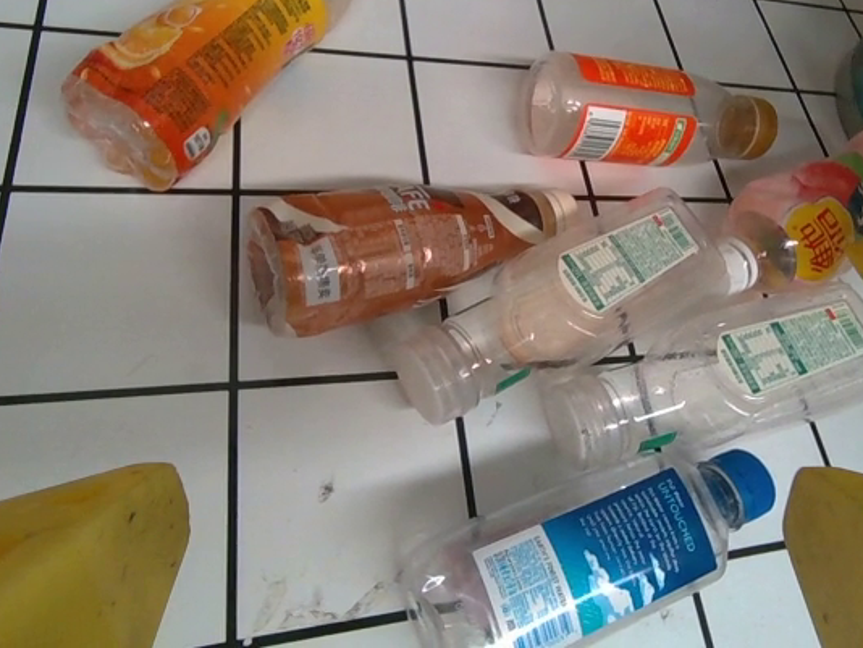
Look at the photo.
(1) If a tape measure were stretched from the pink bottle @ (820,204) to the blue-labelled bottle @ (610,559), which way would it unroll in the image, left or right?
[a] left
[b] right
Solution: a
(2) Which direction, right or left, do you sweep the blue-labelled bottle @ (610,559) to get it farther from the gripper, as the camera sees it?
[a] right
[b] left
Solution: a
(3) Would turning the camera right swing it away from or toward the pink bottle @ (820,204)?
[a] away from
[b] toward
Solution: b
